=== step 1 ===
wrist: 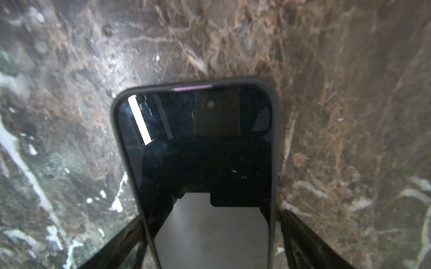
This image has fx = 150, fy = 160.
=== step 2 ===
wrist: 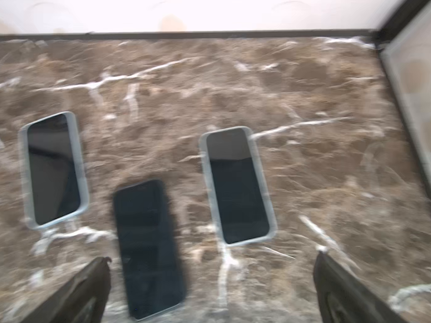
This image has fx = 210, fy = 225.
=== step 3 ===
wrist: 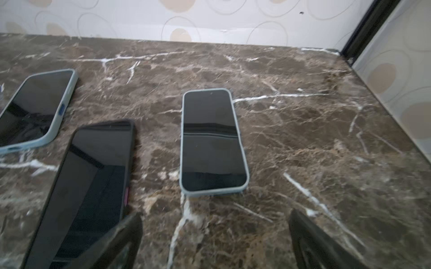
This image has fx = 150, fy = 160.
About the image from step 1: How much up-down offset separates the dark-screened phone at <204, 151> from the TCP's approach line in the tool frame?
A correction of 42 millimetres up.

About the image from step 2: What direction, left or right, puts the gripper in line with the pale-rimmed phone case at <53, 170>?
My answer: left.

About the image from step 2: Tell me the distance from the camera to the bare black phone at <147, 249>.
266 millimetres, roughly.

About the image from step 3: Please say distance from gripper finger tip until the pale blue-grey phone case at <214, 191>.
About 56 millimetres straight-line.

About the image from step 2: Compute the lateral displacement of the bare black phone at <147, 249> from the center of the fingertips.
I'd say 80 millimetres to the left.

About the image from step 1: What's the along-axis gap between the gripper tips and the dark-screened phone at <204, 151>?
7 millimetres from the fingertips.

